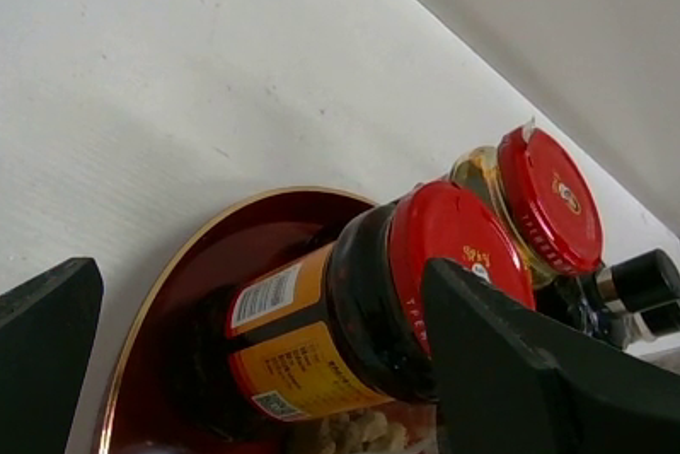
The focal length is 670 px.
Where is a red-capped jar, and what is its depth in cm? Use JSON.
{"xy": [322, 338], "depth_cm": 20.9}
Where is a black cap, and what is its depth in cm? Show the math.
Position in the image: (650, 282)
Endpoints: (617, 294), (677, 270)
Apparent size = sqrt((677 - 617)**2 + (294 - 270)**2) = 65 px
Physical size ~ 2.9 cm
Distance from the camera = focal length * physical size / apparent size = 670 * 2.9 / 65 = 29.9 cm
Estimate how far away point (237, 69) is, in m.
0.385
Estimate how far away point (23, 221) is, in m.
0.262
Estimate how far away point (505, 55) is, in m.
0.665
